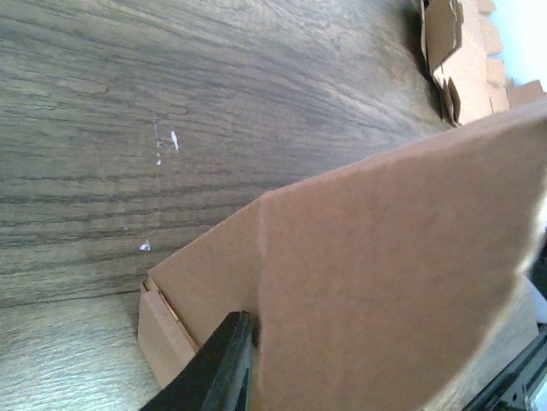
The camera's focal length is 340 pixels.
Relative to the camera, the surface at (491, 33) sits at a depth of 60 cm.
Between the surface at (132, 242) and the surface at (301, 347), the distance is 12 cm.
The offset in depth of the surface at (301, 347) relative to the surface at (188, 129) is -11 cm.
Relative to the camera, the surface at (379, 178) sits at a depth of 7 cm.
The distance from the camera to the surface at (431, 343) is 7 cm.
